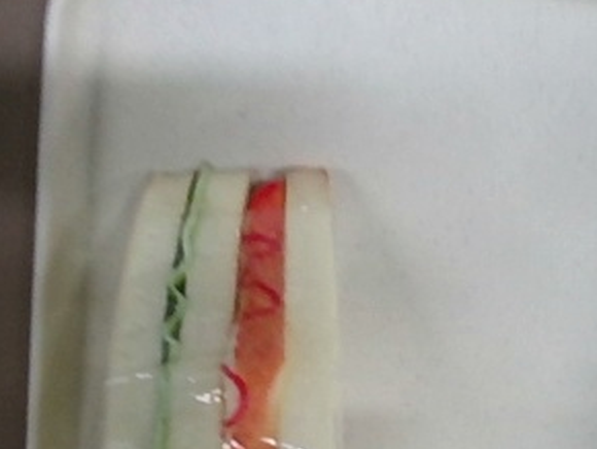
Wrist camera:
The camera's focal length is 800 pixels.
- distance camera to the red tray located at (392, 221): not visible
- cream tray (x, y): (550, 165)
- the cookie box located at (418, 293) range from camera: cookie box not found
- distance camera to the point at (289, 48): 20 cm
